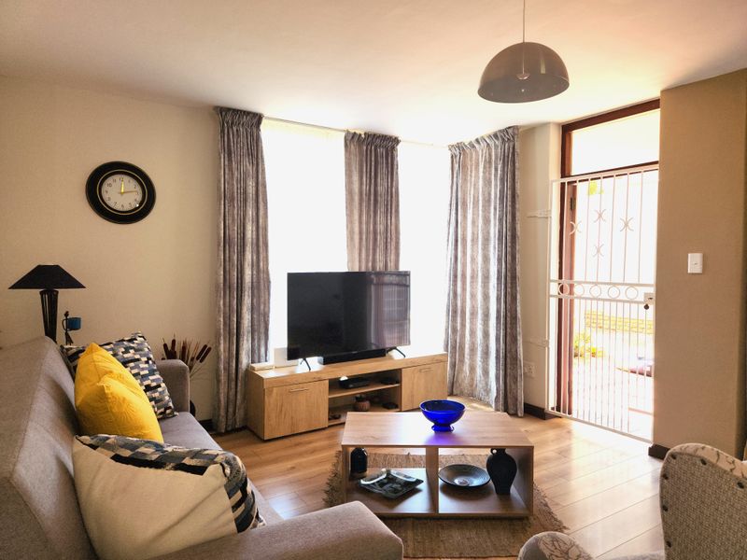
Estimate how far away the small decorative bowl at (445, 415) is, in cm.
279.8
